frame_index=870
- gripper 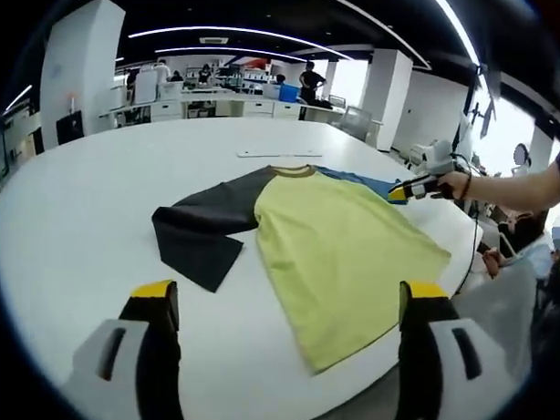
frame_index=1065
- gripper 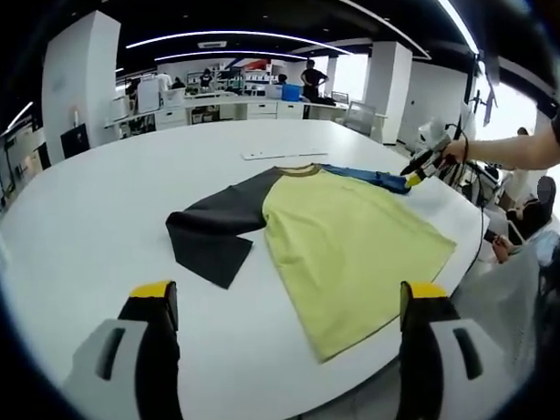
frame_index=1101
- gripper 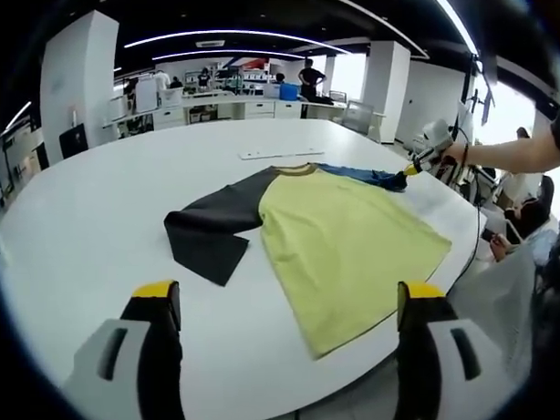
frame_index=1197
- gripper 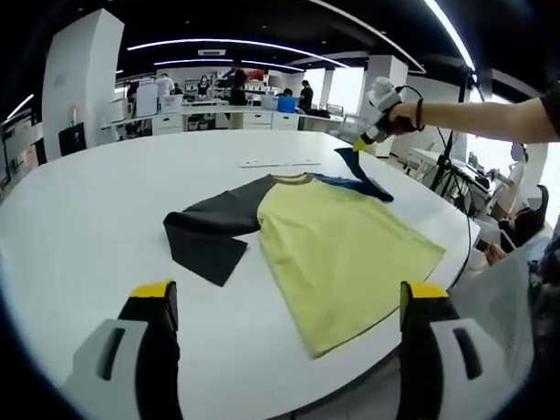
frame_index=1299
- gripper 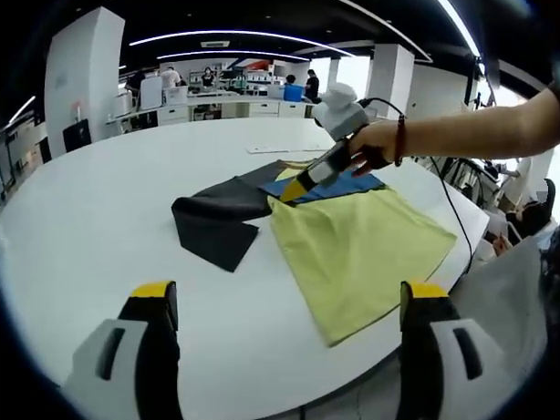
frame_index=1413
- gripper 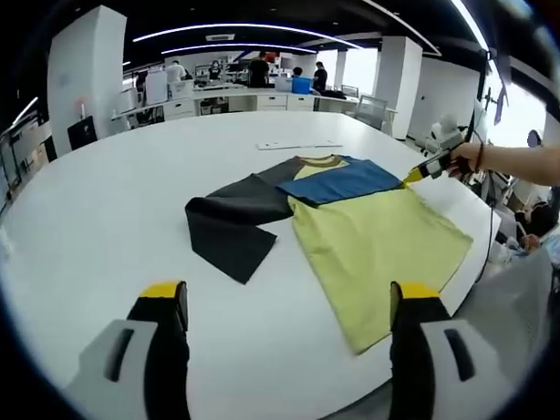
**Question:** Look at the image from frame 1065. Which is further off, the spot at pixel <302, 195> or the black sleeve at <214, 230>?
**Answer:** The spot at pixel <302, 195>

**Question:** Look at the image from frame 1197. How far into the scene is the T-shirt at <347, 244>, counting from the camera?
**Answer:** 12.9 inches

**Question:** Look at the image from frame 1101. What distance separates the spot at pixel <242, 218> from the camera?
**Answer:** 12.9 inches

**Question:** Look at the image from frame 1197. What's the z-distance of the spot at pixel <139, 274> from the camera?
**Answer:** 8.5 inches

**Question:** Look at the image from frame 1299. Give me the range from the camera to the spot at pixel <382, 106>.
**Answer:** 136.5 inches

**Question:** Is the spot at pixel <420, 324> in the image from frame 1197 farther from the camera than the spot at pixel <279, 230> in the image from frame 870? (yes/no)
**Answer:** No

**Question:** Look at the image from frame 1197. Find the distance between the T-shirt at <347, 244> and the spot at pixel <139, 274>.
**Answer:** 13.7 inches

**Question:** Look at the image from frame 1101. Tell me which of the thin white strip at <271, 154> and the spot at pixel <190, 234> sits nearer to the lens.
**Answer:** The spot at pixel <190, 234>

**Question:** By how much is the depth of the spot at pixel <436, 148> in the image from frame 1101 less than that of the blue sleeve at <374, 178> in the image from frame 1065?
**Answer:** 6.7 inches

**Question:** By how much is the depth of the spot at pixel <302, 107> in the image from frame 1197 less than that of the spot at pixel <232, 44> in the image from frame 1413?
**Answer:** 67.0 inches

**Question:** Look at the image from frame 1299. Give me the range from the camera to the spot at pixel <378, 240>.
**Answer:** 11.6 inches

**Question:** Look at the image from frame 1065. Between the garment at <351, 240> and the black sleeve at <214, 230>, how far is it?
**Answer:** 8.9 inches

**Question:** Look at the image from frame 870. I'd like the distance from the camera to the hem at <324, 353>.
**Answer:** 6.2 inches

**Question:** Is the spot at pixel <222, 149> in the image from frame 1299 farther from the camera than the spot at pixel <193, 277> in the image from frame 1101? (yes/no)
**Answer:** Yes

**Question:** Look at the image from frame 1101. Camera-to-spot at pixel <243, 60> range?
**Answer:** 205.4 inches

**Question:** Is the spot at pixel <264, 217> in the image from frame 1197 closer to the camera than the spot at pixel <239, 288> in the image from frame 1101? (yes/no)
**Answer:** No

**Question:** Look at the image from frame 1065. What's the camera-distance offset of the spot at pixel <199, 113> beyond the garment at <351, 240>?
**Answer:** 144.3 inches

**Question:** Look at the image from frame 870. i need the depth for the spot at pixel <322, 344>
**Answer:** 6.5 inches

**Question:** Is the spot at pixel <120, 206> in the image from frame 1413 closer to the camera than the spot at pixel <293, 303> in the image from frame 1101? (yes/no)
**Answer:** No

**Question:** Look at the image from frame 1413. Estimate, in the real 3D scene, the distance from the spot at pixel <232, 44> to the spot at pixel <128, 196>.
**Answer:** 274.3 inches

